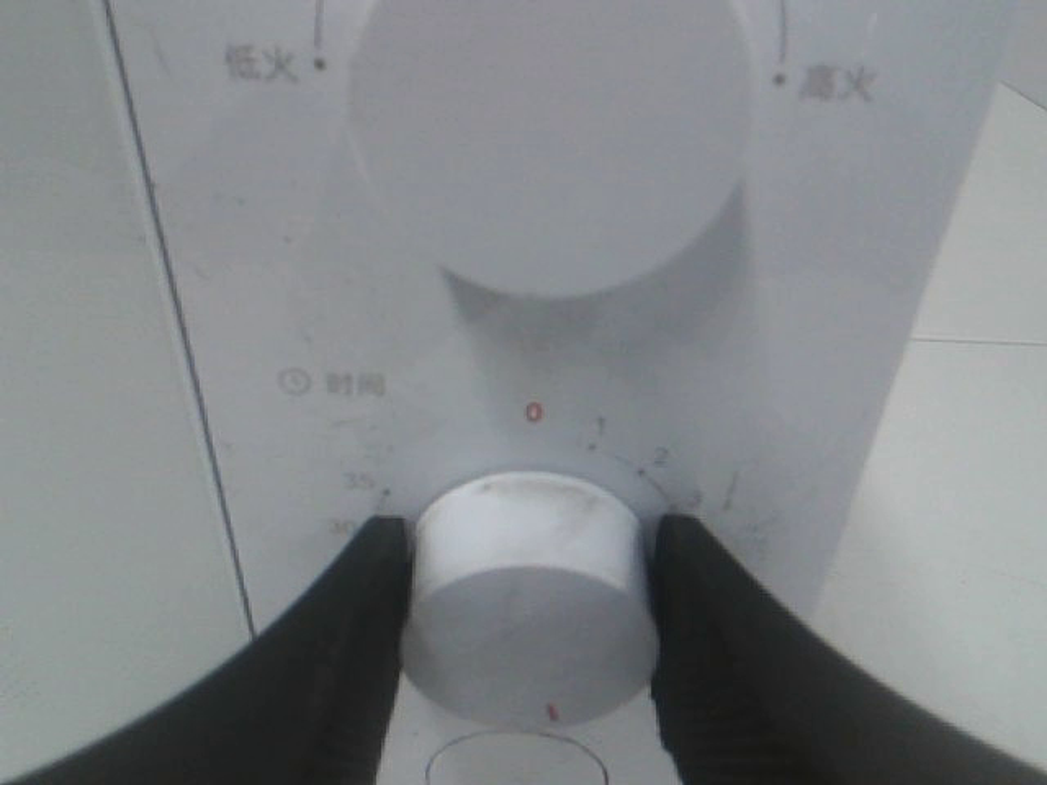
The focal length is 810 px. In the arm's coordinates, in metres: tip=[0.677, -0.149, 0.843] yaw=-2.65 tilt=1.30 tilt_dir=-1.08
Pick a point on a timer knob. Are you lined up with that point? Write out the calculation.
Timer knob: pixel (525, 609)
Going straight down, the gripper lands at: (525, 573)
Offset right in the image ~ 0.000 m
Offset up in the image ~ -0.010 m
Image right, in the arm's axes = (cos(yaw), sin(yaw)) = (cos(-2.65), sin(-2.65)) = (-0.882, -0.472)
Image up, in the arm's axes = (-sin(yaw), cos(yaw)) = (0.472, -0.882)
Move = offset right * image right + offset up * image up = 0.000 * (-0.882, -0.472) + (-0.010) * (0.472, -0.882) = (-0.005, 0.009) m
New position = tip + move = (0.677, -0.149) + (-0.005, 0.009) = (0.672, -0.140) m
Length of the move = sqrt((-0.005)**2 + 0.009**2) = 0.010 m
Lined up (within 0.02 m)? 0.010 < 0.02, so yes
